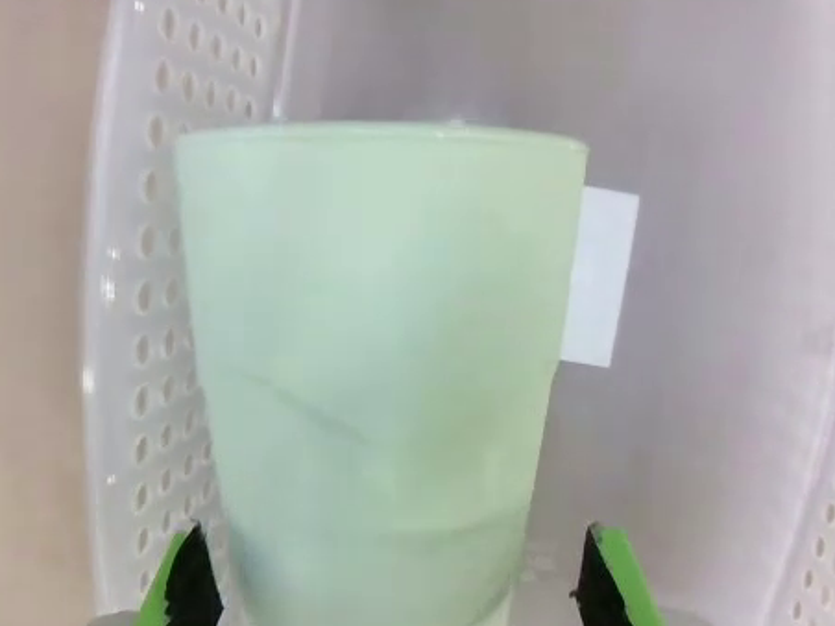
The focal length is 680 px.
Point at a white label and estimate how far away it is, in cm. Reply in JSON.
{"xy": [603, 281], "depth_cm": 19.4}
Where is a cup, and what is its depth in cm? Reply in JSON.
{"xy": [372, 401], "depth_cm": 10.5}
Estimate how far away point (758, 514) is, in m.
0.198
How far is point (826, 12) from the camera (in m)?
0.173
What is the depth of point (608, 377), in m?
0.198
